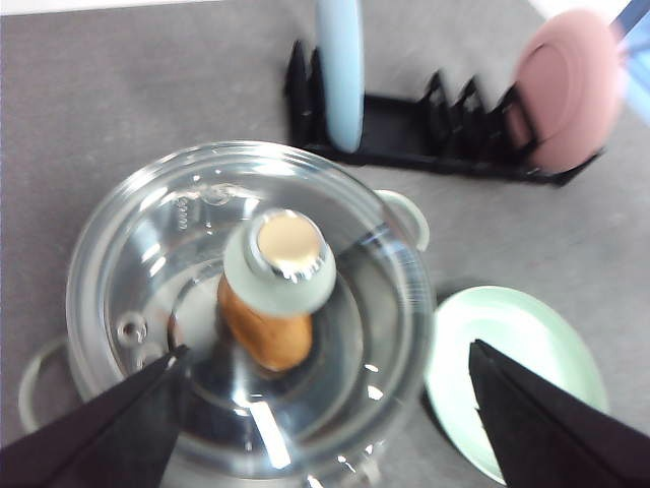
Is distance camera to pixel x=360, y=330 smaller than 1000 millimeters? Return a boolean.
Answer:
True
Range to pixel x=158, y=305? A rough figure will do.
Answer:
It's about 369 millimeters away.
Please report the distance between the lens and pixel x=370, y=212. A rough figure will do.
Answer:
About 382 millimeters from the camera.
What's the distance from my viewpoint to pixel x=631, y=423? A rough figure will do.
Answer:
Roughly 511 millimeters.
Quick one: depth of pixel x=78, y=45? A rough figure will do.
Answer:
554 millimeters, roughly.
